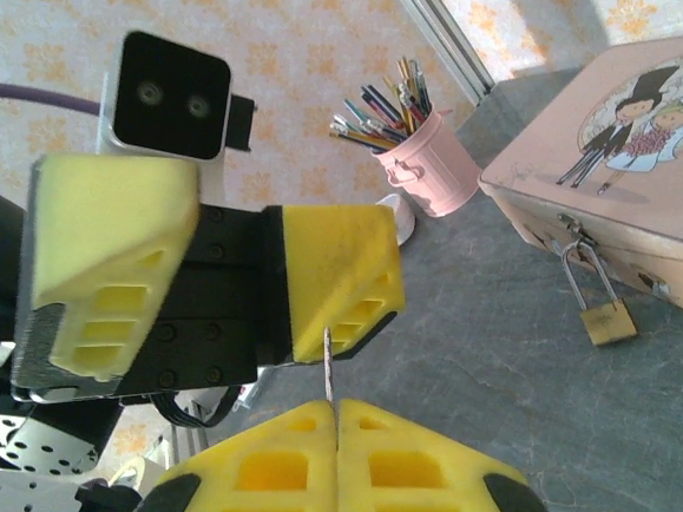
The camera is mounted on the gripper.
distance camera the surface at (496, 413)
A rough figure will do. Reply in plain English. It's 354 mm away.
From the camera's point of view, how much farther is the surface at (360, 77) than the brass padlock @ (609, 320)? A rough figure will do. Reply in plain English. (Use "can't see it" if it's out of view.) 424 mm, approximately.
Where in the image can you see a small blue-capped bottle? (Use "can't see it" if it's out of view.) can't see it
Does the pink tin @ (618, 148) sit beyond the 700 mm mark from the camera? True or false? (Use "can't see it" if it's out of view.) false
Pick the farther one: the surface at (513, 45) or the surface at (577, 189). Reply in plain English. The farther one is the surface at (513, 45).
